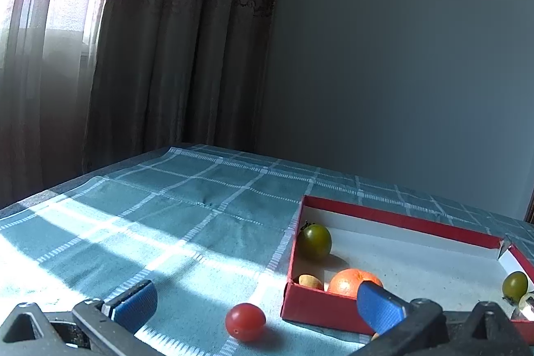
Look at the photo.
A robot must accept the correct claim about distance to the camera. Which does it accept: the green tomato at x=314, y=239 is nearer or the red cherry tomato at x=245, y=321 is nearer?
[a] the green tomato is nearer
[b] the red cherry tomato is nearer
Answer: [b]
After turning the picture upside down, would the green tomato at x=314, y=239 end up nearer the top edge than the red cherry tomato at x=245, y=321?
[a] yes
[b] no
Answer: [b]
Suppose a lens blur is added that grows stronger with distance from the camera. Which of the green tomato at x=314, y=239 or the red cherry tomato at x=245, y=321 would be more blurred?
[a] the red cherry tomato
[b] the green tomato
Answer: [b]
